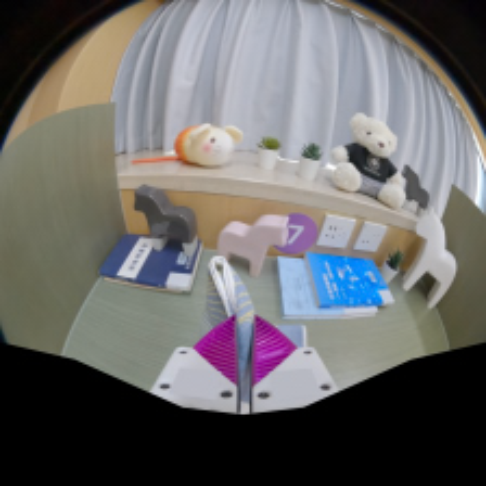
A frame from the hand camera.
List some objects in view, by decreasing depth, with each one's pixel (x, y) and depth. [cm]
small potted plant: [270, 146], 46.4 cm
white wall socket: [337, 231], 43.4 cm
white wall socket: [372, 235], 43.1 cm
small potted plant: [311, 155], 42.7 cm
small potted plant: [393, 261], 42.3 cm
light blue book: [296, 283], 41.1 cm
blue book: [337, 280], 40.9 cm
mouse plush toy: [363, 165], 40.7 cm
white horse figurine: [252, 244], 38.9 cm
mouse plush toy: [205, 144], 38.5 cm
navy blue book: [133, 261], 38.5 cm
dark gray horse figurine: [163, 218], 36.6 cm

